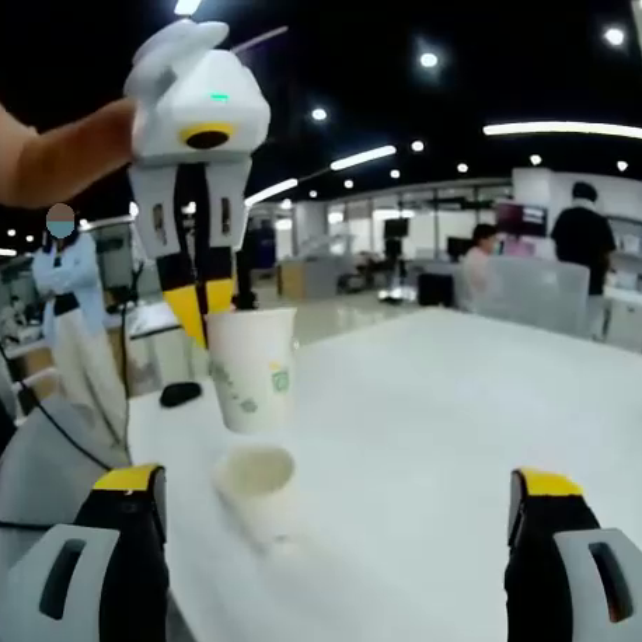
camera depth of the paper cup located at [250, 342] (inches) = 7.1
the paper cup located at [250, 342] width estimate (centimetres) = 5.6
